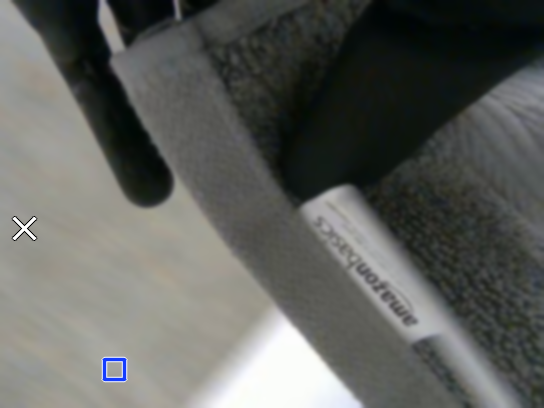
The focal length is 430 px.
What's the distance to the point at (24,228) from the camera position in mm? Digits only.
478
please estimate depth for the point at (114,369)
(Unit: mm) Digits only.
511
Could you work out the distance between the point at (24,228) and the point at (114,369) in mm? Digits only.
197
